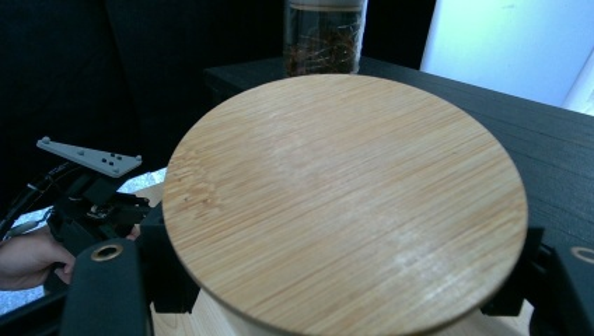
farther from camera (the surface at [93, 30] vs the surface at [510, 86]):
The surface at [510, 86]
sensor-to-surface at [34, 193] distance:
0.310 metres
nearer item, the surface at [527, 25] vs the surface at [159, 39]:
The surface at [159, 39]
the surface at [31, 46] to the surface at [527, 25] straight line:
1.903 metres
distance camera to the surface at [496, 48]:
1.486 metres
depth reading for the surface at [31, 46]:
0.870 metres
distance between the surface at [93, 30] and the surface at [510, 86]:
1.790 metres
